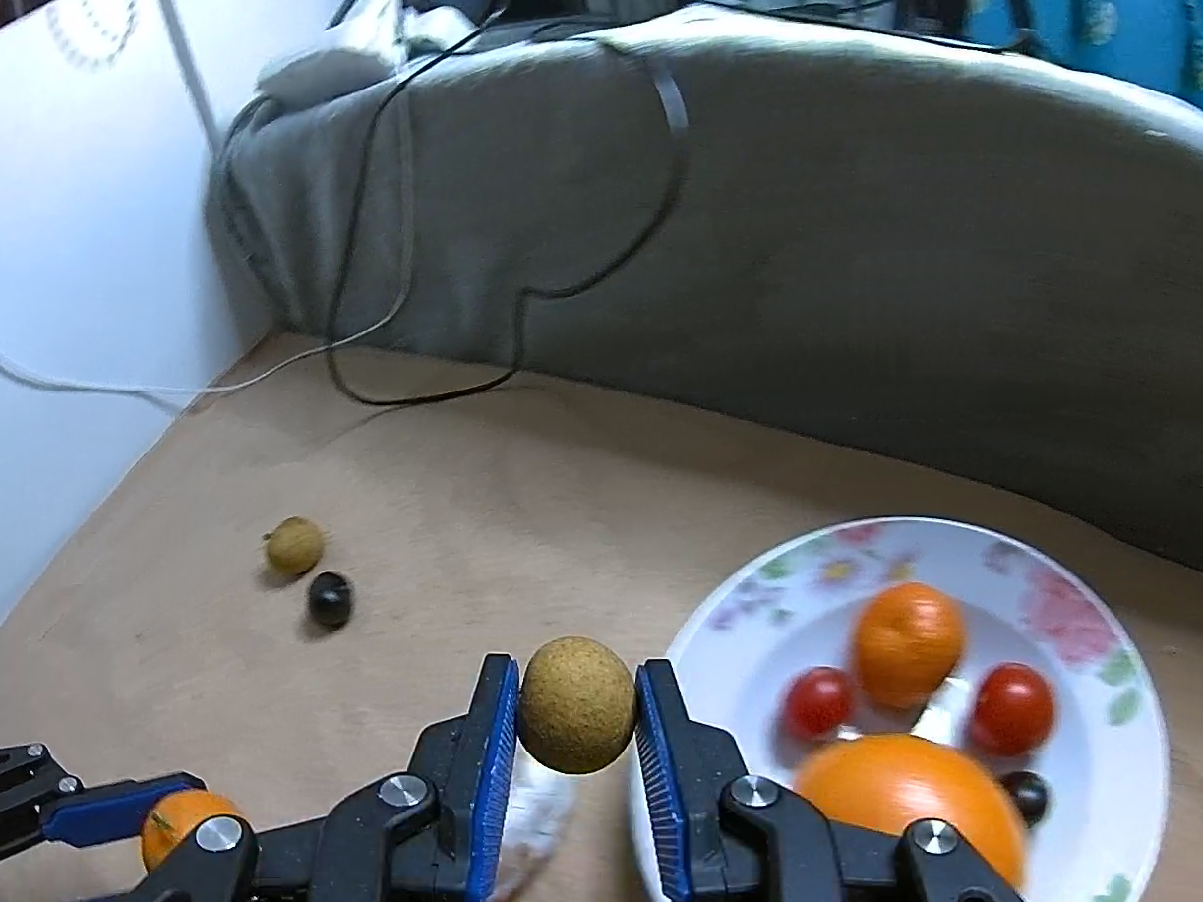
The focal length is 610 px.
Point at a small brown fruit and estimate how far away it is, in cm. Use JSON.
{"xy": [577, 693], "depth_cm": 10.9}
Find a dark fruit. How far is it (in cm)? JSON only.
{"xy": [1032, 796], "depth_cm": 13.1}
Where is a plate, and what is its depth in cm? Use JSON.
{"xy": [786, 614], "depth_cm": 20.0}
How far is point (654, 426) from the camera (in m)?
0.307
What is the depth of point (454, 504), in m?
0.296
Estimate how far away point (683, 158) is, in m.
0.213
